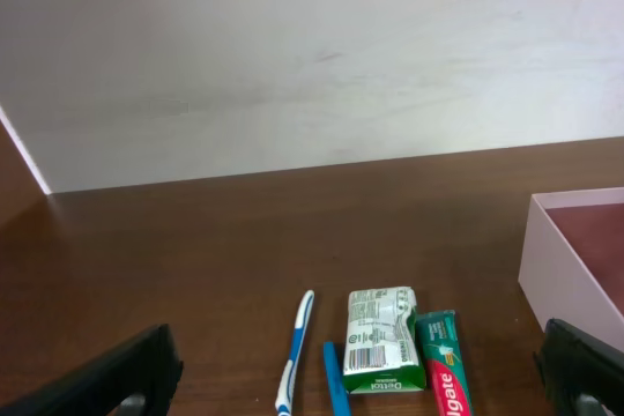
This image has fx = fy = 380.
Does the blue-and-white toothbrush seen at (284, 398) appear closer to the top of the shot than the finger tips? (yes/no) No.
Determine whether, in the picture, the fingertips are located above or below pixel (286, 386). Above.
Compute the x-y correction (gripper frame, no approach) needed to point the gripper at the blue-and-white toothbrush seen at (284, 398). 52 millimeters to the left / 157 millimeters down.
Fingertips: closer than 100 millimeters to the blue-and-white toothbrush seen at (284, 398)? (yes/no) No.
